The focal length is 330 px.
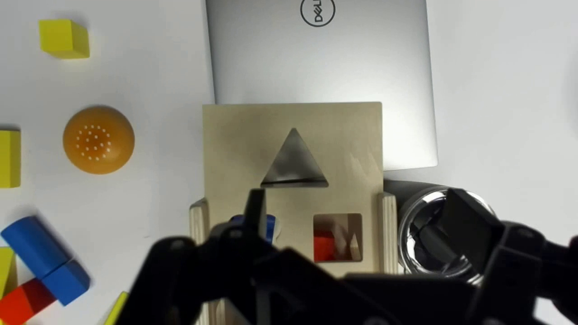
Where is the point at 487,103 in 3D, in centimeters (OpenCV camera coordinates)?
(21.3, -6.6, 36.1)

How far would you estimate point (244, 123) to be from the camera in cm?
21.9

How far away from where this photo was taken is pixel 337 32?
335 mm

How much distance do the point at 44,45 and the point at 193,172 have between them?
0.180 meters

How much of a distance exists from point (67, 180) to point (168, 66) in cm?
15.9

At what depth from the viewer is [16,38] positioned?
0.337m

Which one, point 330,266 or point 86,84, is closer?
point 330,266

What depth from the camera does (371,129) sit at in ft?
0.727

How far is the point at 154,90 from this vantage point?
1.131 ft

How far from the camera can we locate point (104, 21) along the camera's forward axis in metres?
0.339

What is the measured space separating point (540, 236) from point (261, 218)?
0.327 feet

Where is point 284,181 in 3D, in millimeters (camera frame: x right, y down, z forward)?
(-5, 12, 222)

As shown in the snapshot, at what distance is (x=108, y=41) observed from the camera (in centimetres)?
34.0

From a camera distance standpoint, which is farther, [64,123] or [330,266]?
[64,123]

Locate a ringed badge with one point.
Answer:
(318, 12)

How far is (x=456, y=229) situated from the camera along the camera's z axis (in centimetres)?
14.6

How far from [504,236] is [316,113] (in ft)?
0.437
